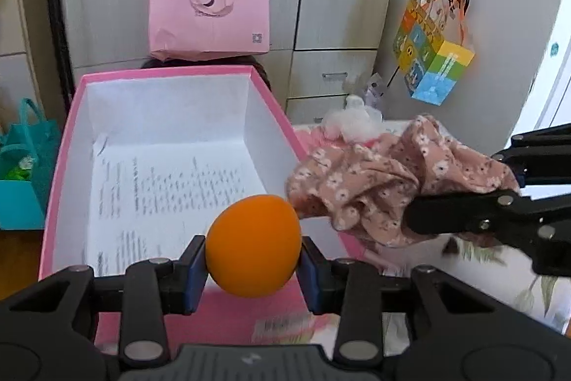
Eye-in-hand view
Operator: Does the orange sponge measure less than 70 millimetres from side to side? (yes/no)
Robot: yes
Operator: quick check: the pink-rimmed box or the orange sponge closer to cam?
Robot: the orange sponge
